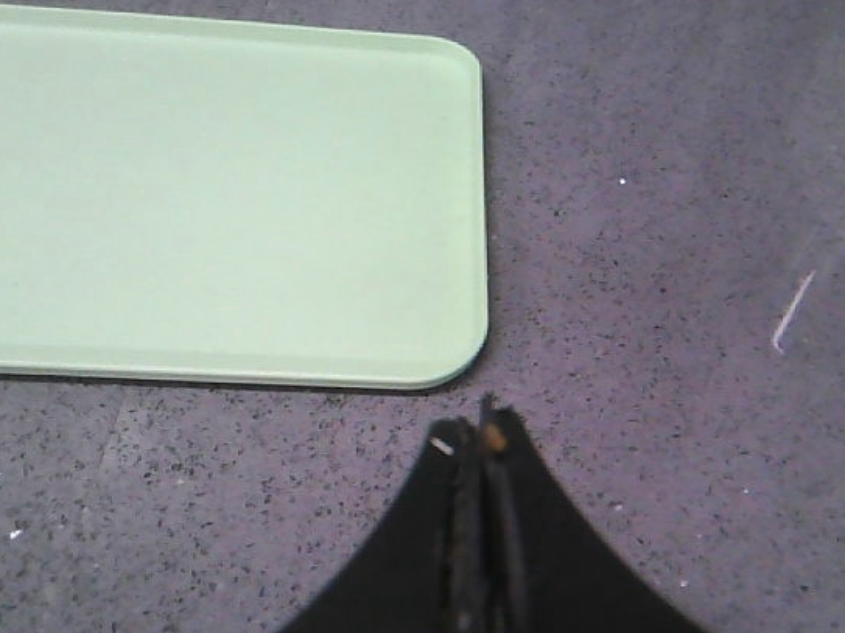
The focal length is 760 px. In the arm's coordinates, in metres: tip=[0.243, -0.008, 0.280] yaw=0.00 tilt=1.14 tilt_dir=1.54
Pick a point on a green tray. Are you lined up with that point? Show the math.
Green tray: pixel (204, 190)
Spot straight below the gripper: below the image
Gap right in the image ~ -0.127 m
Gap up in the image ~ 0.240 m
Image right, in the arm's axes = (cos(yaw), sin(yaw)) = (cos(0.00), sin(0.00)) = (1.000, 0.000)
Image up, in the arm's axes = (-sin(yaw), cos(yaw)) = (0.000, 1.000)
Move = gap right * image right + gap up * image up = -0.127 * (1.000, 0.000) + 0.240 * (0.000, 1.000) = (-0.127, 0.240) m
Goal = tip + move = (0.243, -0.008) + (-0.127, 0.240) = (0.116, 0.232) m
Length of the move = sqrt((-0.127)**2 + 0.240**2) = 0.272 m
Lined up (within 0.02 m)? 0.272 >= 0.02, so no
